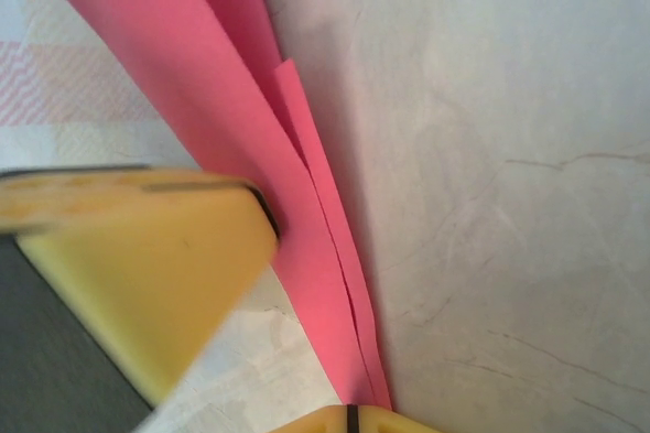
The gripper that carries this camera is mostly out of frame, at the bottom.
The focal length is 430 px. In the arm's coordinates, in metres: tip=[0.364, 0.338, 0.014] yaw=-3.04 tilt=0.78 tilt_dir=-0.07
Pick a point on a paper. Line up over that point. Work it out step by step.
Paper: at (204, 60)
Going straight down, the gripper lands at: (366, 420)
Gap right in the image ~ -0.033 m
Gap up in the image ~ 0.075 m
Image right, in the arm's axes = (cos(yaw), sin(yaw)) = (cos(-3.04), sin(-3.04)) = (-0.995, -0.101)
Image up, in the arm's axes = (-sin(yaw), cos(yaw)) = (0.101, -0.995)
Move = gap right * image right + gap up * image up = -0.033 * (-0.995, -0.101) + 0.075 * (0.101, -0.995) = (0.040, -0.071) m
Target = tip + move = (0.364, 0.338) + (0.040, -0.071) = (0.404, 0.267) m
Length of the move = sqrt(0.040**2 + (-0.071)**2) = 0.081 m
Lined up already (within 0.02 m)? 0.081 >= 0.02, so no
